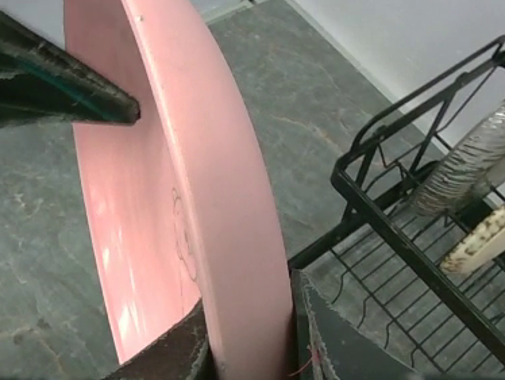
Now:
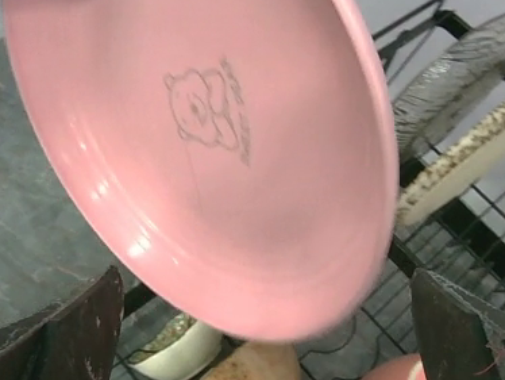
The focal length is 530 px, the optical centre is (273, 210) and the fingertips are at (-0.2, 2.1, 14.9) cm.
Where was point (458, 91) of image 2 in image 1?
out of view
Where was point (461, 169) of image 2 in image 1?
out of view
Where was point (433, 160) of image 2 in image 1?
[496, 204]
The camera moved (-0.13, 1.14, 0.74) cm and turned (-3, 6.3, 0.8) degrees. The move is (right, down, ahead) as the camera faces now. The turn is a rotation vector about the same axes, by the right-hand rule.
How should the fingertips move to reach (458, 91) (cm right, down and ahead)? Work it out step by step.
In image 1: out of view, so can't triangulate
Depth by eye ~ 31.2 cm
Right of the camera = (x - centre x) * depth / focal length = (458 - 273) * 31.2 / 530 = 10.9 cm
Down from the camera = (y - centre y) * depth / focal length = (91 - 210) * 31.2 / 530 = -7.0 cm
Offset = (right, down, depth) - fingertips = (10.9, -7.0, 31.2) - (-0.2, 2.1, 14.9) = (11.1, -9.1, 16.3) cm
If I closed now, would that point be between the fingertips? no
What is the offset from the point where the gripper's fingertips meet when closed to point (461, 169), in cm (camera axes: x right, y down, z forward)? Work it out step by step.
In image 1: out of view, so can't triangulate
Depth by eye ~ 31.2 cm
Right of the camera = (x - centre x) * depth / focal length = (461 - 273) * 31.2 / 530 = 11.1 cm
Down from the camera = (y - centre y) * depth / focal length = (169 - 210) * 31.2 / 530 = -2.4 cm
Offset = (right, down, depth) - fingertips = (11.1, -2.4, 31.2) - (-0.2, 2.1, 14.9) = (11.3, -4.5, 16.3) cm
If I closed now, would that point be between the fingertips? no
